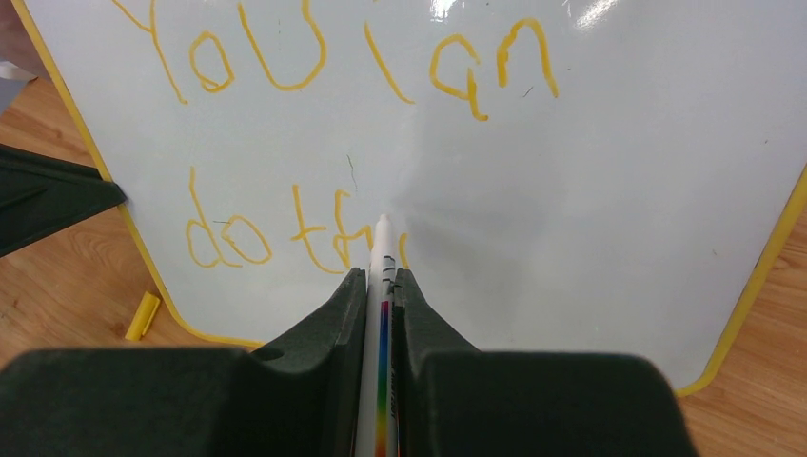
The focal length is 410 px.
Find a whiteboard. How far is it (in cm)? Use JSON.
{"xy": [567, 135], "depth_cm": 16.8}
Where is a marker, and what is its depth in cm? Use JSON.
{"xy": [377, 427], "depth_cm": 9.8}
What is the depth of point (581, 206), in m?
0.184
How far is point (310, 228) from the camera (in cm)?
22.7
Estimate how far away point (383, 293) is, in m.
0.132
